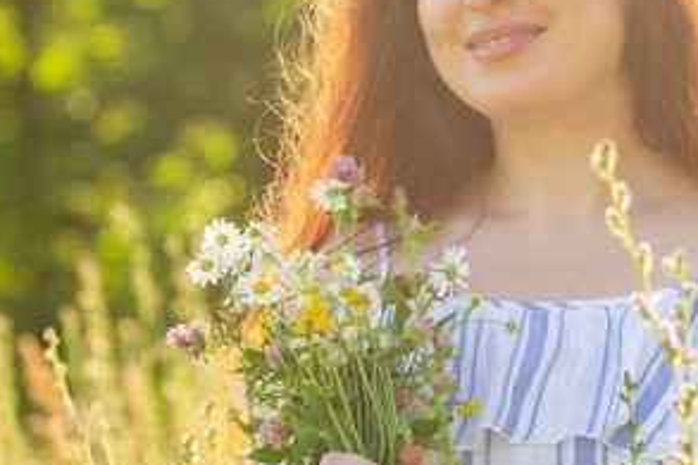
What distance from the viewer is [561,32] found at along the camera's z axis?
2380 mm

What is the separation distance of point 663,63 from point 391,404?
35.9 inches

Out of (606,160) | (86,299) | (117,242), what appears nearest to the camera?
(606,160)

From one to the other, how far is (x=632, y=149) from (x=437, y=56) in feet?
1.07

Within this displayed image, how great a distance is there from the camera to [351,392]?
1.91 m

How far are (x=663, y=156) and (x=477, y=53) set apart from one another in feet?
1.09

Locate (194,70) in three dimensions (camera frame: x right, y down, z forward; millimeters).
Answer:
(-1138, -1191, 12336)

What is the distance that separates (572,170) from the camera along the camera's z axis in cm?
248

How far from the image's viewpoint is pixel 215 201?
11.0 m

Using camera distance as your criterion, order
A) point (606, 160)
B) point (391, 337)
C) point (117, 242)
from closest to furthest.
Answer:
point (606, 160) → point (391, 337) → point (117, 242)

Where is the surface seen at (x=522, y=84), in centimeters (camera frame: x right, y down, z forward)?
(25, -21, 238)

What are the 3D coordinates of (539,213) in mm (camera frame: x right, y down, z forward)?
(284, -28, 2490)

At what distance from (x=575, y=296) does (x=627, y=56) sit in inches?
16.5

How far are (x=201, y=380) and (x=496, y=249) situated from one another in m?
1.39

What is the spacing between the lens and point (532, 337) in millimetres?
2280

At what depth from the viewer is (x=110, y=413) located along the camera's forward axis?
12.5ft

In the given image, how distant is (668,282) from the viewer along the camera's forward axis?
2.29m

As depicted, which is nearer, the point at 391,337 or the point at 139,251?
the point at 391,337

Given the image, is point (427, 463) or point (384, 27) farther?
point (384, 27)

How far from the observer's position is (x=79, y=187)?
12.1 metres

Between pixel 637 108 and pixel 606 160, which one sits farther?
pixel 637 108

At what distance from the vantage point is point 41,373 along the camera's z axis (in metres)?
3.20

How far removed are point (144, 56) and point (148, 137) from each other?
2.05ft
